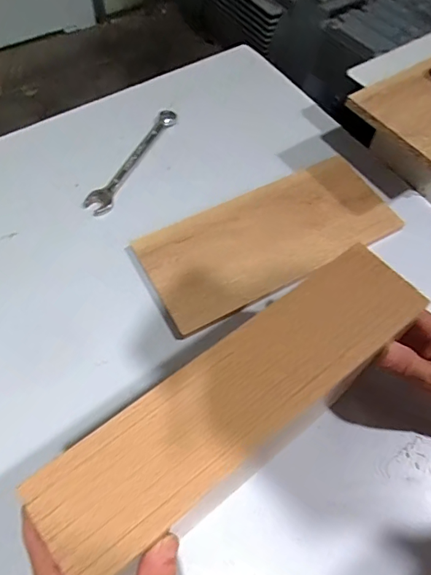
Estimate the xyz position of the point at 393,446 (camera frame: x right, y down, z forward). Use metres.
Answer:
(0.166, 0.147, 0.396)

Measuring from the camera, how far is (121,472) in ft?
0.847

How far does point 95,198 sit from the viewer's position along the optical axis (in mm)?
529

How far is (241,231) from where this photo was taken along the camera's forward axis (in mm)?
492

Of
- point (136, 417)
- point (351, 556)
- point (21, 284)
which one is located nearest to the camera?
point (136, 417)

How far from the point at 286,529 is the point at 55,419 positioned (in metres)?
0.235

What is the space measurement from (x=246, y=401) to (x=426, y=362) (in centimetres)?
16.4

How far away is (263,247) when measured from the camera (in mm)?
484

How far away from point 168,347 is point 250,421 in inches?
6.82

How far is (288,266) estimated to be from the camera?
481 mm

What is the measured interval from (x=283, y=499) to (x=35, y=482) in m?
0.217

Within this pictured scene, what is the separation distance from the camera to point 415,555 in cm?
35.8

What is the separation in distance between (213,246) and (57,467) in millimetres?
285

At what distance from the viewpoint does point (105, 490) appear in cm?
25.3

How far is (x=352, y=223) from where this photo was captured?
51.8 centimetres

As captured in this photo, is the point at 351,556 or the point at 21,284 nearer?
the point at 351,556

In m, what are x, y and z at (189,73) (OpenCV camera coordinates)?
(-0.039, -0.323, 0.645)

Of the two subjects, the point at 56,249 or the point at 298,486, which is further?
the point at 56,249

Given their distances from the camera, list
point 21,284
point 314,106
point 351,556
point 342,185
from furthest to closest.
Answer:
point 314,106 > point 342,185 > point 21,284 > point 351,556

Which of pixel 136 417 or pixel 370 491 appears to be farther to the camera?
pixel 370 491

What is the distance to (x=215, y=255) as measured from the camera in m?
0.473

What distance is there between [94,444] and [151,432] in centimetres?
3.5

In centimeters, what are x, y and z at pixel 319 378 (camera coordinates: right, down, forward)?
(7.2, 6.2, 29.4)
